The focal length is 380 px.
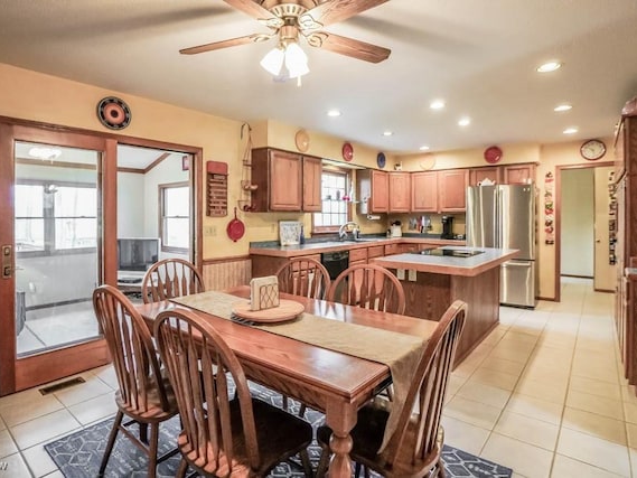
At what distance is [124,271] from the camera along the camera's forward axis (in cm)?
572

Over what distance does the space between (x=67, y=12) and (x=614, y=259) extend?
758 cm

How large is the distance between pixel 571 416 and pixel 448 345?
6.02 feet

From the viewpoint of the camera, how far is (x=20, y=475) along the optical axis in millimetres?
1813

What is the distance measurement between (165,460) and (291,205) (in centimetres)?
304

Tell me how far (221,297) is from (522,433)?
1.97m

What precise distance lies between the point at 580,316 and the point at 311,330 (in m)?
4.65

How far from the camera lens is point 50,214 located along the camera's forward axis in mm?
2957

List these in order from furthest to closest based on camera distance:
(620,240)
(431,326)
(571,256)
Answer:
(571,256)
(620,240)
(431,326)

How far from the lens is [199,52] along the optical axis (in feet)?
6.37

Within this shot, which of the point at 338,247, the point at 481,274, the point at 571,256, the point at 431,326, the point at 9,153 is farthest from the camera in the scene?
the point at 571,256

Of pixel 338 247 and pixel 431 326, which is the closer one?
pixel 431 326

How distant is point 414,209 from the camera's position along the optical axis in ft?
21.5

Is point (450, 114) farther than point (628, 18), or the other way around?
point (450, 114)

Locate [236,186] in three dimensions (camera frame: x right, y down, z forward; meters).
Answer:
(-0.93, -0.59, 4.25)

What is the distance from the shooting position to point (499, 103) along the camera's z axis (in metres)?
3.67

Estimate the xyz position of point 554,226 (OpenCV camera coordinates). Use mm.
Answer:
(3435, -179, 5674)

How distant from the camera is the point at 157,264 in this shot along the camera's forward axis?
8.46 feet

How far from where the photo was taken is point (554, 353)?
3.62 m

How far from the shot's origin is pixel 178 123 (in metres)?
3.67

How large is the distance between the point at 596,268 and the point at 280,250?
18.5 feet

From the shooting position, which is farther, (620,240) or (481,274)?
(481,274)

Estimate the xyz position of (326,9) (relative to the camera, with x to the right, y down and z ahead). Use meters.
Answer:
(0.03, -0.98, 1.62)
